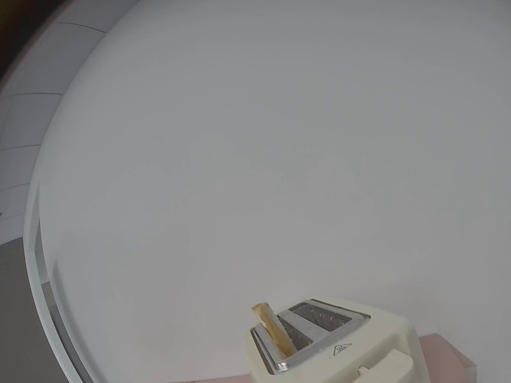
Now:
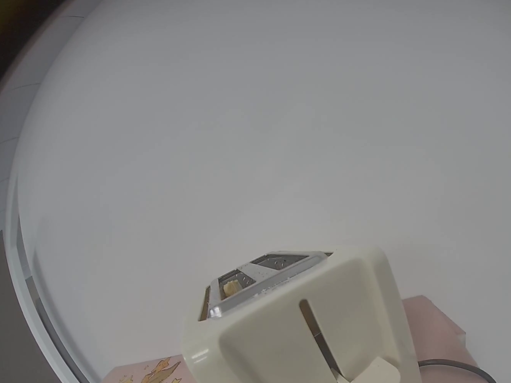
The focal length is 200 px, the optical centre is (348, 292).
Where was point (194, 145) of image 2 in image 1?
[229, 192]
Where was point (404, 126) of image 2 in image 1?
[421, 182]
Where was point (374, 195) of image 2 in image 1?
[394, 246]
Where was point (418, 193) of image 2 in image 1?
[433, 243]
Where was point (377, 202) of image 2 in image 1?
[397, 252]
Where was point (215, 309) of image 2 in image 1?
[282, 364]
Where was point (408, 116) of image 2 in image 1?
[425, 173]
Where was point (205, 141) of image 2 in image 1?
[240, 189]
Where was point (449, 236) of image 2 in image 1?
[461, 280]
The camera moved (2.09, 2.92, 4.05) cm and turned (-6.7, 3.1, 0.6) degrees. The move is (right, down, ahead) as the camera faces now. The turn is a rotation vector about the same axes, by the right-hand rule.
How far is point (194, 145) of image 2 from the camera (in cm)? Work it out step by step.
Same point in image 1: (229, 192)
Lens distortion: too large to triangulate
Depth by eye ≈ 22.9 cm
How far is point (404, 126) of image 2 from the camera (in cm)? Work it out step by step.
Same point in image 1: (421, 182)
Lens distortion: too large to triangulate
Depth by eye ≈ 23.8 cm
